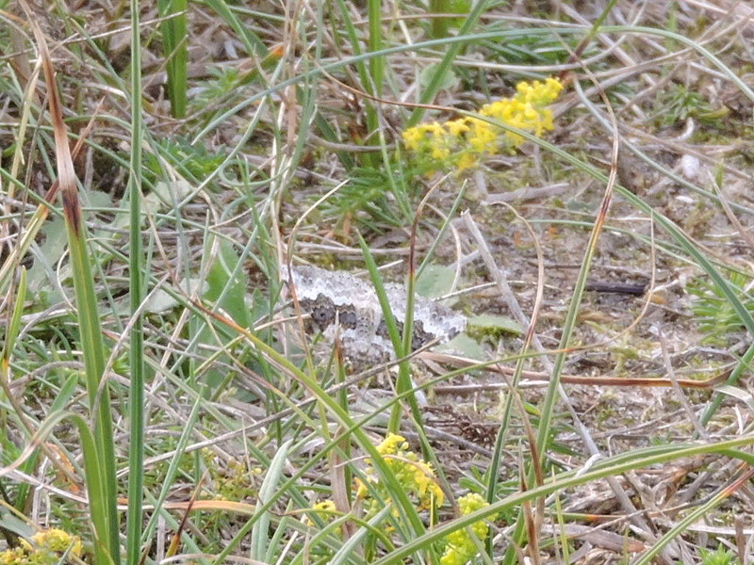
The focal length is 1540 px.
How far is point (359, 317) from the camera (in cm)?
22.1
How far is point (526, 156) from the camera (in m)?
0.284
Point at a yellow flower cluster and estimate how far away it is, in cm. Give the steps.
Pixel: (483, 133)
Opposite edges: (417, 155), (561, 89)
Apparent size = √((561 − 417)² + (155 − 89)²) = 158 px
Physical size ≈ 2.6 cm
Distance = focal length × physical size / apparent size = 1540 × 2.6 / 158 = 25.3 cm
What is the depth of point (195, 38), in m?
0.295
